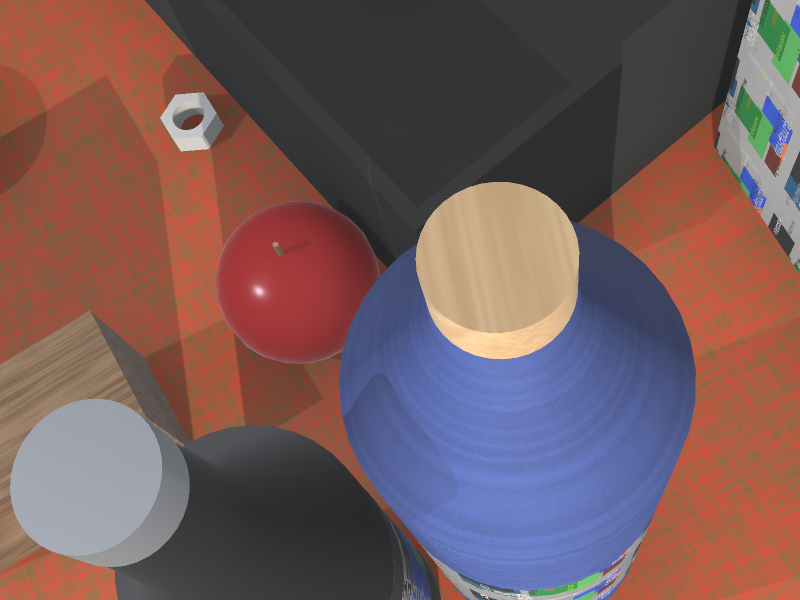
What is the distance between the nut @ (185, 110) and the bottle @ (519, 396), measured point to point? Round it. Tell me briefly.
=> 0.40 m
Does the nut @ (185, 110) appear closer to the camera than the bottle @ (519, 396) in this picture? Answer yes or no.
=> No.
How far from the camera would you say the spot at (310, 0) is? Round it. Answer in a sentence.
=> It's about 0.61 m away.
